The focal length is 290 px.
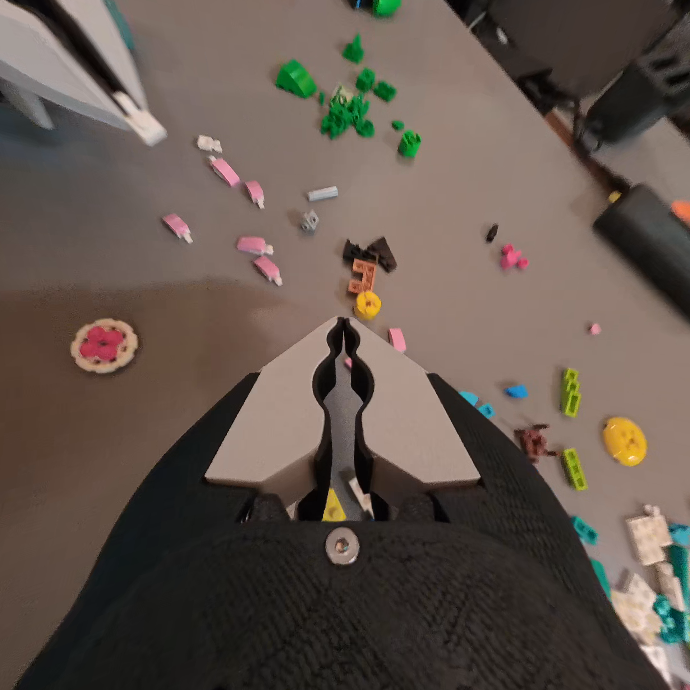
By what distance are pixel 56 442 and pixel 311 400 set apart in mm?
143

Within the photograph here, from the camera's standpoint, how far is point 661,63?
0.273 m

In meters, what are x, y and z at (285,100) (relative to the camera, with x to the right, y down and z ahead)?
(-0.047, -0.195, 0.230)

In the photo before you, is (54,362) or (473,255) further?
(473,255)

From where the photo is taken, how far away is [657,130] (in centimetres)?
32.5

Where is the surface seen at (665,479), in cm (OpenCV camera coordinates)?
(22.2, 9.4, 20.1)

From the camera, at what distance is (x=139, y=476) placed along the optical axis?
14.2 centimetres

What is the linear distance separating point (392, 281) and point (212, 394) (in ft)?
0.445

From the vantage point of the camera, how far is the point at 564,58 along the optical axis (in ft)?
1.080

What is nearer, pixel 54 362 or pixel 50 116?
pixel 54 362

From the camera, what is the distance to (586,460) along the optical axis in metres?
0.193

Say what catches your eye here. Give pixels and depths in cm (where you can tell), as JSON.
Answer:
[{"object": "pink slope", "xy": [396, 339]}, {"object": "yellow round brick", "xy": [367, 304], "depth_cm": 18.6}]

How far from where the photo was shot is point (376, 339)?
11.4 cm

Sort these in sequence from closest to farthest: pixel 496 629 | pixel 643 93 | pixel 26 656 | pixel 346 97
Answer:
1. pixel 496 629
2. pixel 26 656
3. pixel 346 97
4. pixel 643 93

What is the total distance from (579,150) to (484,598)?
396 mm

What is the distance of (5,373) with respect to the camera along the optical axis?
14.2 cm

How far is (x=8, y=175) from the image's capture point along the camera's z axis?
170 millimetres

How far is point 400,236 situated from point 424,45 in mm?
230
